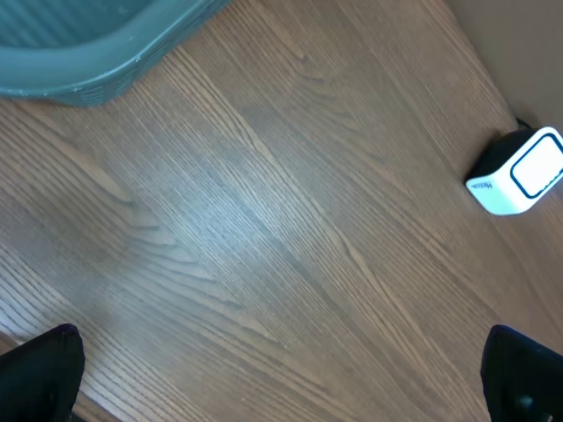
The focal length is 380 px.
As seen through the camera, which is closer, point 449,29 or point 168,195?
point 168,195

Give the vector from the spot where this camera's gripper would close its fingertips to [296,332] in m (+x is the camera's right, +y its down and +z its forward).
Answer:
(0.021, 0.126, 0.406)

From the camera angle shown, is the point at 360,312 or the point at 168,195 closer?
the point at 168,195

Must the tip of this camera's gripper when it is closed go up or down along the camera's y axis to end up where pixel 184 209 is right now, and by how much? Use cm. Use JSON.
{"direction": "up", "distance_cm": 3.6}

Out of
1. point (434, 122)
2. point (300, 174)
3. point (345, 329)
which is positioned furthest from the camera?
point (434, 122)

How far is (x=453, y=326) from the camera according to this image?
0.608 m

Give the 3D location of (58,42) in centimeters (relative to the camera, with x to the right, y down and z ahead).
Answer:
(-23.0, -17.3, 38.6)

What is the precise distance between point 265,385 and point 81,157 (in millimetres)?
351

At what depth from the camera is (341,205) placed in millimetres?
522

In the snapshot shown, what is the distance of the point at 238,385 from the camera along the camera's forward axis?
1.555 feet

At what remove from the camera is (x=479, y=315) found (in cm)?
63.0

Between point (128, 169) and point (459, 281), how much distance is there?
51.7 centimetres

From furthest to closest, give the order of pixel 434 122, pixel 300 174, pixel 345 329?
pixel 434 122 > pixel 345 329 > pixel 300 174

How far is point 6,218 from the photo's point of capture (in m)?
0.376

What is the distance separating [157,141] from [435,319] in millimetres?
483

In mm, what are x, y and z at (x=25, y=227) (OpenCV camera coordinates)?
(-262, 17, 382)

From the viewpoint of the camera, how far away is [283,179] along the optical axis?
488 mm

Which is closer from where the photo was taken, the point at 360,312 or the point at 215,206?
the point at 215,206

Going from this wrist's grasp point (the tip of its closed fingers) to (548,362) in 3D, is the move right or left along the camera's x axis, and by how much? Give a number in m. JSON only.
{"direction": "right", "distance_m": 0.053}

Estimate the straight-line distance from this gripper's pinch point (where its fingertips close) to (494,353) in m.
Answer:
0.052

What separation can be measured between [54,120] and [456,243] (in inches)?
22.68

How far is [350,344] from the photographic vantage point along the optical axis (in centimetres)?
53.4

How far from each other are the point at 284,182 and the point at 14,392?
1.406 ft

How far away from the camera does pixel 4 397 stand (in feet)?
0.219

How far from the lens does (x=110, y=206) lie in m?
0.412

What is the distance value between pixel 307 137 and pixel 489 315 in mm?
439

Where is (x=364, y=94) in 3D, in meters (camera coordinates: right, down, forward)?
(0.115, -0.162, 0.531)
